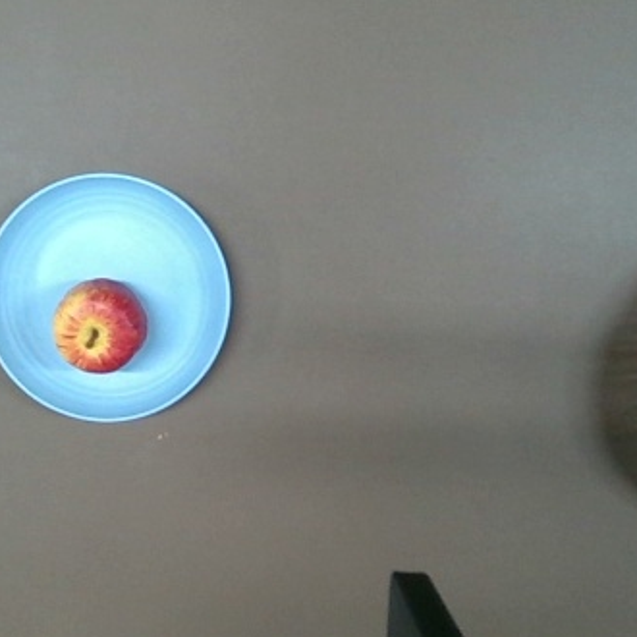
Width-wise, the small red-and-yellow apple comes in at 6.8 cm.
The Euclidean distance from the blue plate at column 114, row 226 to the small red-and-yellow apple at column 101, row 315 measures 8.7 cm.
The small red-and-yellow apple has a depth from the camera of 56.1 cm.
